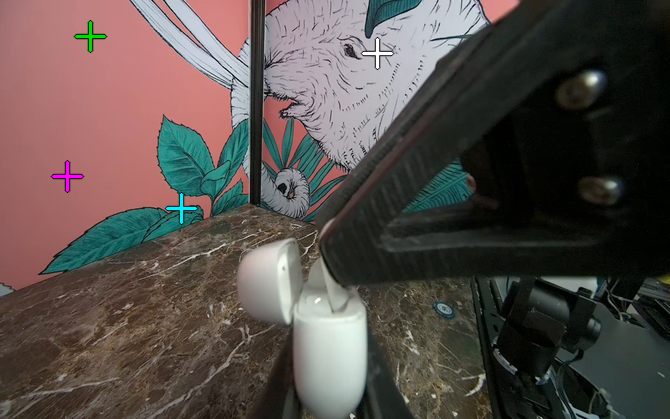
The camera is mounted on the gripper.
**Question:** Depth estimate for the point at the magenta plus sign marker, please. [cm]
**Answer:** It's about 44.6 cm away.

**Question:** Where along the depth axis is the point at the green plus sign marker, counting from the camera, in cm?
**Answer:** Roughly 43.5 cm from the viewpoint.

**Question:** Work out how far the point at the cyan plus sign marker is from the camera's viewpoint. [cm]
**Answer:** 66.5 cm from the camera.

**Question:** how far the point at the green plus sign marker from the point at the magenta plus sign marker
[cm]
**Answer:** They're about 24.9 cm apart.

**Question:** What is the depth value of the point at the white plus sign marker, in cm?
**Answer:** That's 62.7 cm.

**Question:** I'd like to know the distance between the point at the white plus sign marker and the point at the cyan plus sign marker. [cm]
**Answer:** Straight line: 67.2 cm.

